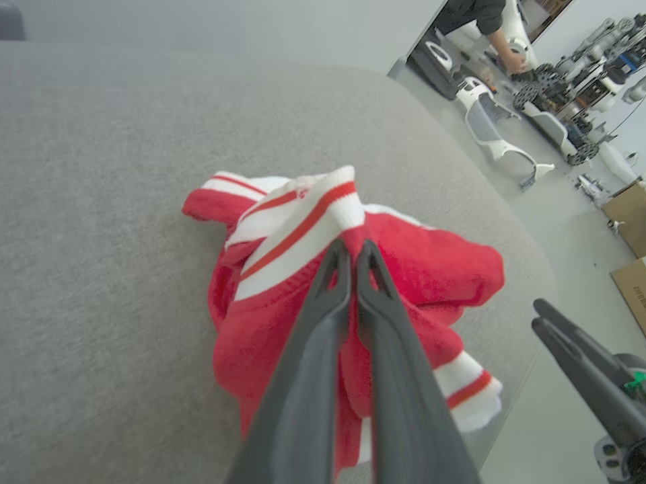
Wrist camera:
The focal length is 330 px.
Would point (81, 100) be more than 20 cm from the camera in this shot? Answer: yes
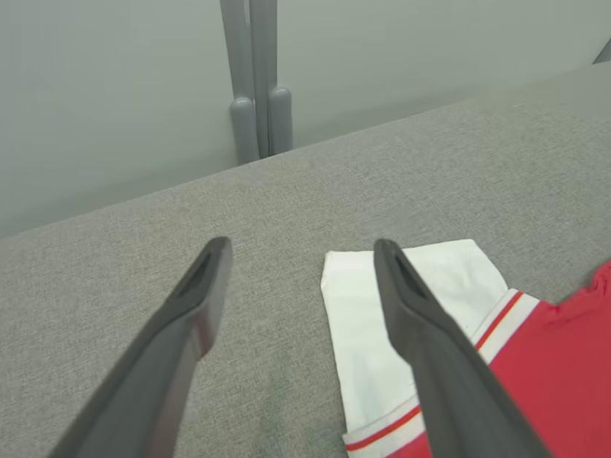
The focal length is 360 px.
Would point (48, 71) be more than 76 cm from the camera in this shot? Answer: no
